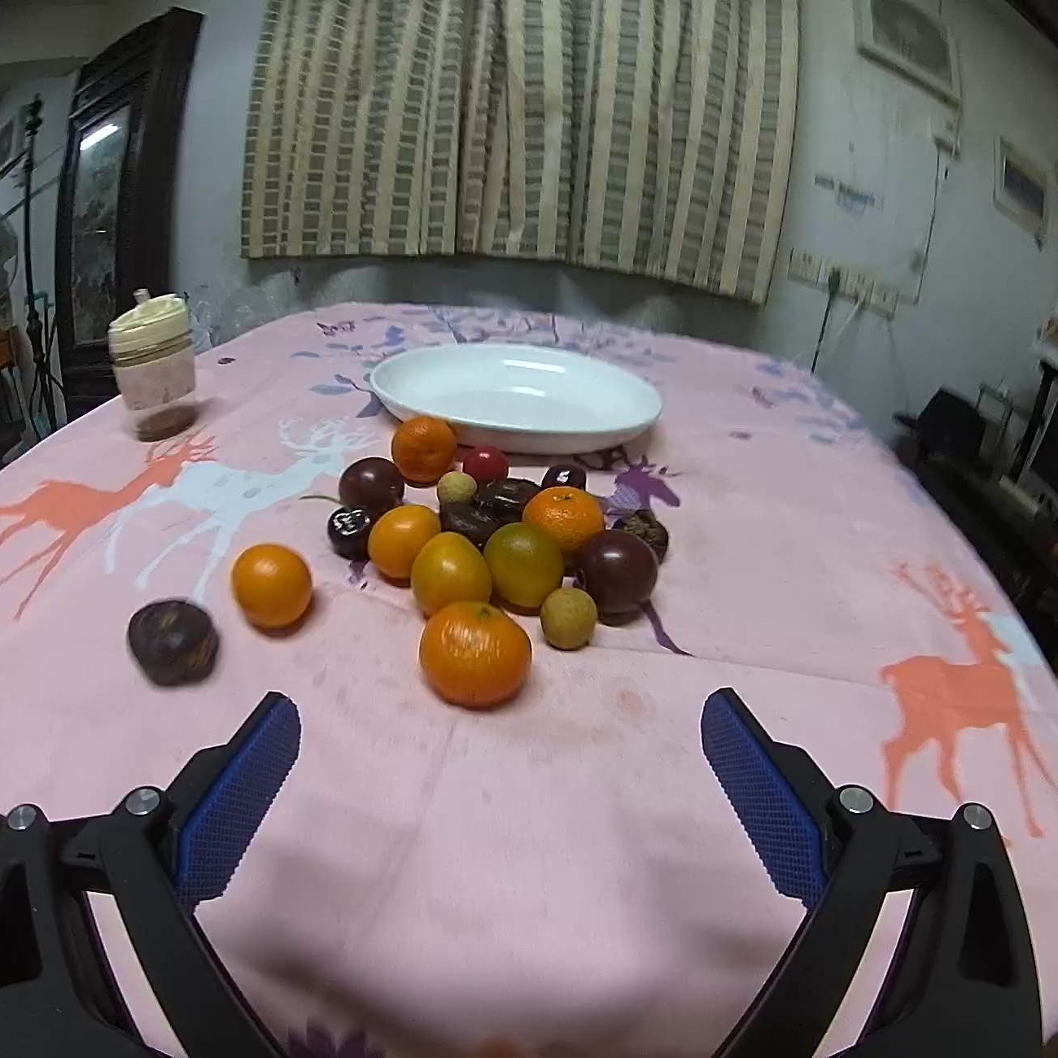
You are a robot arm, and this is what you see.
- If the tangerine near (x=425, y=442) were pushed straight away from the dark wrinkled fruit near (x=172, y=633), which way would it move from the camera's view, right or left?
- right
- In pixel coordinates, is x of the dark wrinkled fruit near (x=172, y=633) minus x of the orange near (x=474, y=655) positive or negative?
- negative
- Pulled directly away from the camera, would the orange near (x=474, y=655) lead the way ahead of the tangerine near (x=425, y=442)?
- no
